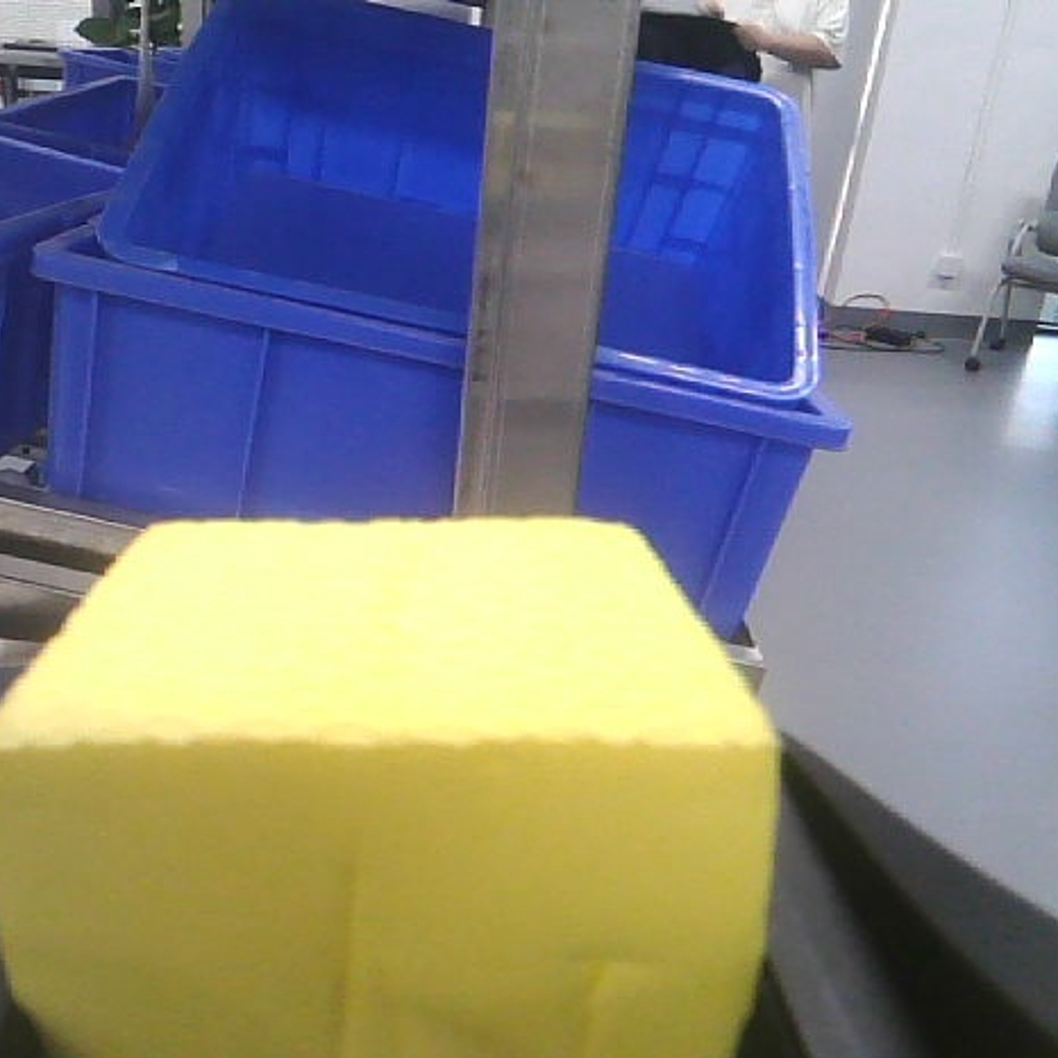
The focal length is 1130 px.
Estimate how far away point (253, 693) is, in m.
0.08
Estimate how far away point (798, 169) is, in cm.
78.4
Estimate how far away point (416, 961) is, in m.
0.08
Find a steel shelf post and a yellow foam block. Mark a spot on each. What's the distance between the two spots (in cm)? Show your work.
Steel shelf post: pixel (552, 250), depth ≈ 53.7 cm
Yellow foam block: pixel (384, 798), depth ≈ 7.2 cm
Gap in the image plane ≈ 16.3 cm
Depth gap = 53.7 - 7.2 = 46.5 cm
Straight-line distance = sqrt(gap in the image plane^2 + depth gap^2) = sqrt(16.3^2 + 46.5^2) = 49.3 cm
